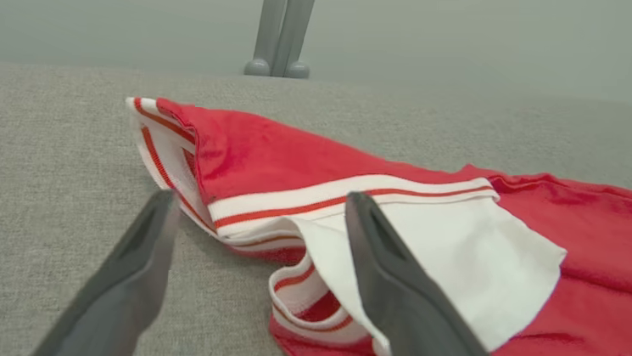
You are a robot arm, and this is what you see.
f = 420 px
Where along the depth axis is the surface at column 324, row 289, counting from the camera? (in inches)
Measured from the camera, the surface at column 324, row 289 is 6.4 in away.
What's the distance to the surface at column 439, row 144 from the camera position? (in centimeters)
In this image, the depth of the surface at column 439, row 144 is roughly 32.4 cm.
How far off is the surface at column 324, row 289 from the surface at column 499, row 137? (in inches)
A string stretched from the surface at column 499, row 137 to the surface at column 324, row 289 would measure 10.2 in.
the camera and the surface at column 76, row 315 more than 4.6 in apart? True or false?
false
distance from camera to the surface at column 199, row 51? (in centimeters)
The distance between the lens and the surface at column 199, row 51 is 61.1 cm.
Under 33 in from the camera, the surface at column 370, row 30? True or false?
true
